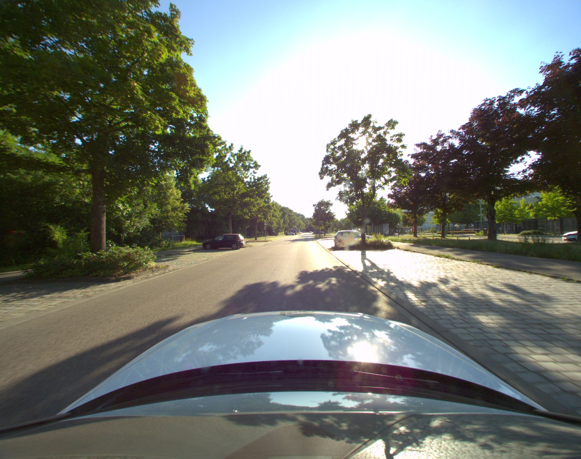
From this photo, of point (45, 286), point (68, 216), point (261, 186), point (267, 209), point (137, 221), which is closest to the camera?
point (45, 286)

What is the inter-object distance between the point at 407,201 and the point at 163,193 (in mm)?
32186

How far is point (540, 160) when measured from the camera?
38.6ft

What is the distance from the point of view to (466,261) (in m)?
9.11

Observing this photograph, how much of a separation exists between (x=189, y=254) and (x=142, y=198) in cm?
762

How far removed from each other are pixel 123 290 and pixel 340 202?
1489 cm

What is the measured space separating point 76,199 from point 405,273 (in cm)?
1847

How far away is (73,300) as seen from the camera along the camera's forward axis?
561 centimetres

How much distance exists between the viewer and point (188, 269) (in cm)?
1004

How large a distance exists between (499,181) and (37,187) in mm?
29803

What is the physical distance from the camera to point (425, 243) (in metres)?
17.0

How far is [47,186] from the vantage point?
38.0 ft

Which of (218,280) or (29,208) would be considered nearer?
(218,280)

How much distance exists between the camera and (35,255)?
12045mm

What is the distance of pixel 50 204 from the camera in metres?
11.8

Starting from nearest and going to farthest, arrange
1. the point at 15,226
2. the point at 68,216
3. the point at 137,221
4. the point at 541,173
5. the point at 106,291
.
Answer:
the point at 106,291, the point at 15,226, the point at 541,173, the point at 68,216, the point at 137,221

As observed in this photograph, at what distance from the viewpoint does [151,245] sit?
20416 mm

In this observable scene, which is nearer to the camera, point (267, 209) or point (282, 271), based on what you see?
point (282, 271)

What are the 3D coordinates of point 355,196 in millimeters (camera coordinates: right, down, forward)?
(4845, -2469, 17342)

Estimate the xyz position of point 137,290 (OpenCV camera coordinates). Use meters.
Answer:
(-4.69, 1.83, 6.46)

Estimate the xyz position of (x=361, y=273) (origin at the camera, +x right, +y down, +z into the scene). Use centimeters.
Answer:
(234, 158, 765)

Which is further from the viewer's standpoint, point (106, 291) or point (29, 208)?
point (29, 208)

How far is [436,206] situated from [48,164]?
31.4 meters
